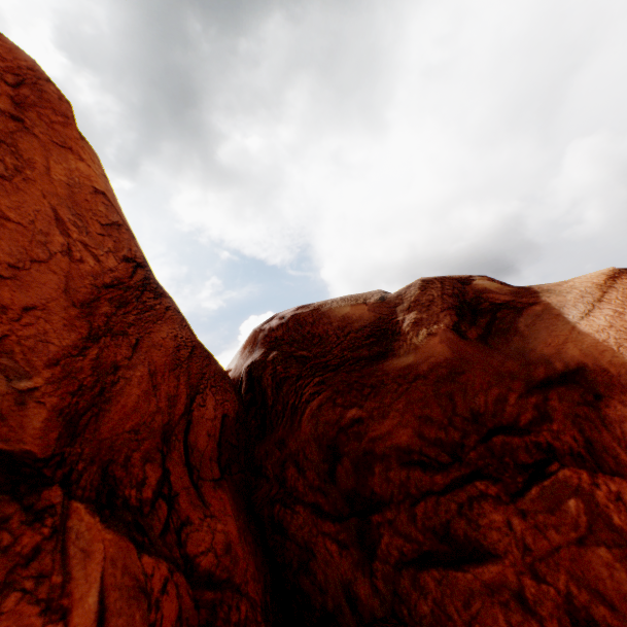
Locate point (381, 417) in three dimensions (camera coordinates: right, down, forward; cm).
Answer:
(187, 288, 905)

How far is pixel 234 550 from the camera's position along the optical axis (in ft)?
23.9

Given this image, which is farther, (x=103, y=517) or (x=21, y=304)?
(x=21, y=304)

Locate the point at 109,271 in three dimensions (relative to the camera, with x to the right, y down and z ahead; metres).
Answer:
(-5.13, -1.05, 8.23)

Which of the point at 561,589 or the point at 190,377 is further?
the point at 190,377

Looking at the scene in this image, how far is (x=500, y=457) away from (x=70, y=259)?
10.5m

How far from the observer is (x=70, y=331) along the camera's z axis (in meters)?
6.58

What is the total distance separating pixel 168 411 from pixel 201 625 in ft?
13.6

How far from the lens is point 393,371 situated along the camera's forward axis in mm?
10070

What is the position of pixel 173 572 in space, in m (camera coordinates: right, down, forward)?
(-2.41, 4.47, 5.53)

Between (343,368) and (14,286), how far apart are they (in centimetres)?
863

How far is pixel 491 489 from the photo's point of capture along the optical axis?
22.8ft

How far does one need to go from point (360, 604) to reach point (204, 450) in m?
5.34

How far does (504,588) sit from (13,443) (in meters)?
8.82

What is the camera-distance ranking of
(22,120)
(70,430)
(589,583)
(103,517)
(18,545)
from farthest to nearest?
(22,120) > (589,583) > (70,430) > (103,517) > (18,545)

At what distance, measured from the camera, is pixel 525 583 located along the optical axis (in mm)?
6217

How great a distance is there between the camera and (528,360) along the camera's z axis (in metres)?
8.89

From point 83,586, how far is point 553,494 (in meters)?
7.95

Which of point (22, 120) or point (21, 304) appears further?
point (22, 120)

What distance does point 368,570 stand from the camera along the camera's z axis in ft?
25.3

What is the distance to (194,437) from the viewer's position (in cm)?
864

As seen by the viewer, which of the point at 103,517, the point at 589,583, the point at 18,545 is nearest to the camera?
the point at 18,545

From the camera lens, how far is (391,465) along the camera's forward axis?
8234mm
